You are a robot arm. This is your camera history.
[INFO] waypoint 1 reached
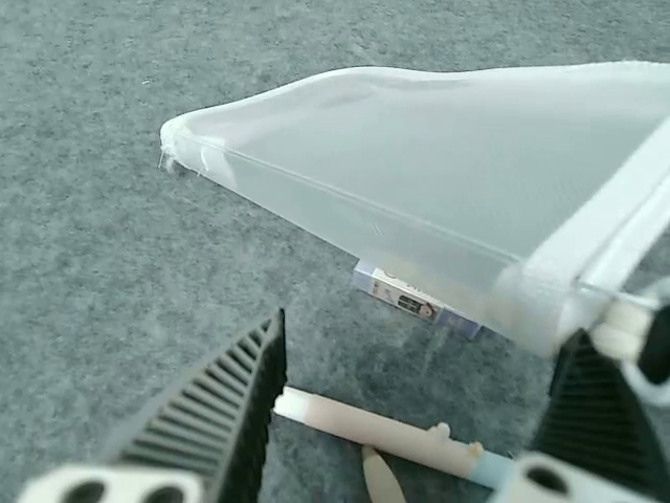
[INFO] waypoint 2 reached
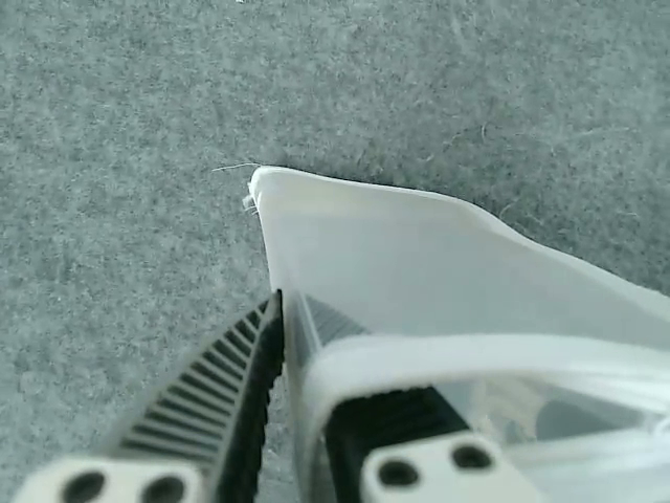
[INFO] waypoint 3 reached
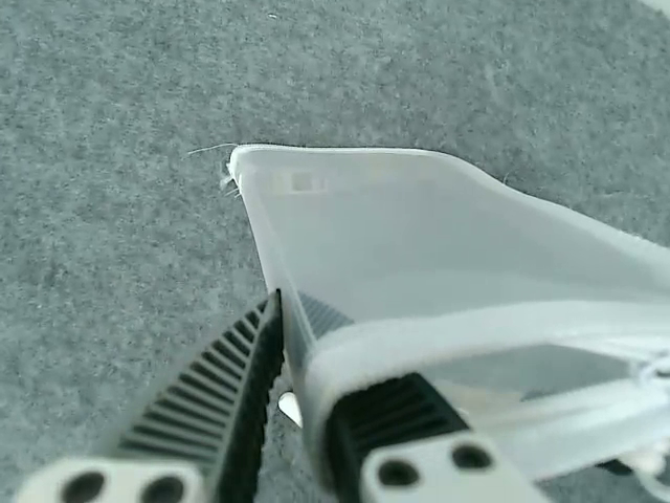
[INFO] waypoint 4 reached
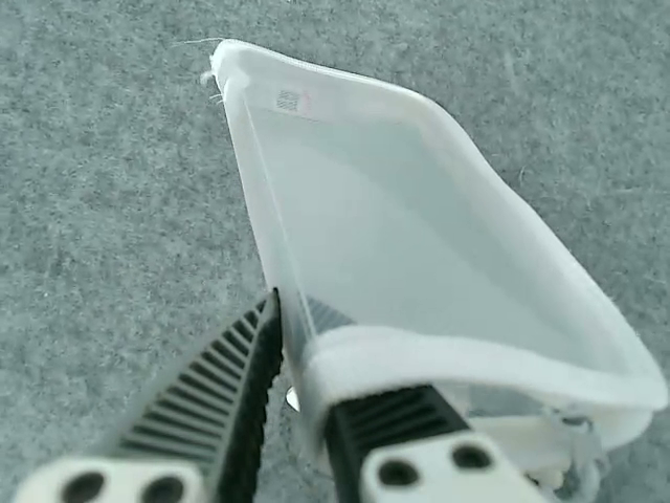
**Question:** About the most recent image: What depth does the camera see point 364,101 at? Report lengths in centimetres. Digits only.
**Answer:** 27.1

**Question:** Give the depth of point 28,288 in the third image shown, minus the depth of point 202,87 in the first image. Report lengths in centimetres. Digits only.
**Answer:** -5.8

